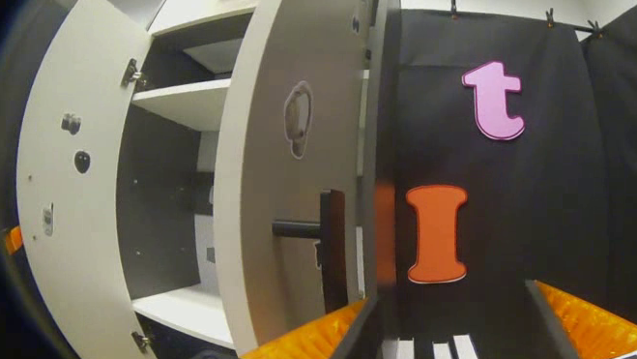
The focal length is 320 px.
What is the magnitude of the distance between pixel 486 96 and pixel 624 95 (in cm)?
44.5

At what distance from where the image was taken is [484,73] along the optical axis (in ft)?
2.447

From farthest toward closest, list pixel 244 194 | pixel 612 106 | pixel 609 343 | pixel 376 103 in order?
1. pixel 612 106
2. pixel 376 103
3. pixel 244 194
4. pixel 609 343

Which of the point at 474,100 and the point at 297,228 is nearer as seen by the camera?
the point at 297,228

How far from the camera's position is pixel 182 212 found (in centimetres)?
74.3

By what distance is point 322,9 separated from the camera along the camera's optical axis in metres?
0.198

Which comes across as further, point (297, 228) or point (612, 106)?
point (612, 106)

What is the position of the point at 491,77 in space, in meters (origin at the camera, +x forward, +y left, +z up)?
(0.739, -0.479, 0.339)

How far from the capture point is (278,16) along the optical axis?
0.458ft

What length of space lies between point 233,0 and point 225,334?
2.157ft

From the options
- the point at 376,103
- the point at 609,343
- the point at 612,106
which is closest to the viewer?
the point at 609,343

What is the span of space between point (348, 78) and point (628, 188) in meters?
0.830

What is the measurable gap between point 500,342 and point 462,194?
1.699ft

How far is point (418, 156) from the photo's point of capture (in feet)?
2.521

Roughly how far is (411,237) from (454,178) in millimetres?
210

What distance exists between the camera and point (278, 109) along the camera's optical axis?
0.159 m

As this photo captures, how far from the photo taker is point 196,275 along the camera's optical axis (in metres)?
0.777

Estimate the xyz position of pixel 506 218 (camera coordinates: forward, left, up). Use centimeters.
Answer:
(68.8, -47.9, -12.4)

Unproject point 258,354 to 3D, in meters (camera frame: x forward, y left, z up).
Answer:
(0.101, 0.031, -0.074)

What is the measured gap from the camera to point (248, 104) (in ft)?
0.429

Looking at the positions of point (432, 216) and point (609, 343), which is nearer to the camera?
point (609, 343)

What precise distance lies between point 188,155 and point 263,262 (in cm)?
70.5

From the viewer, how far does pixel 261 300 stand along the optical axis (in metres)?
0.133
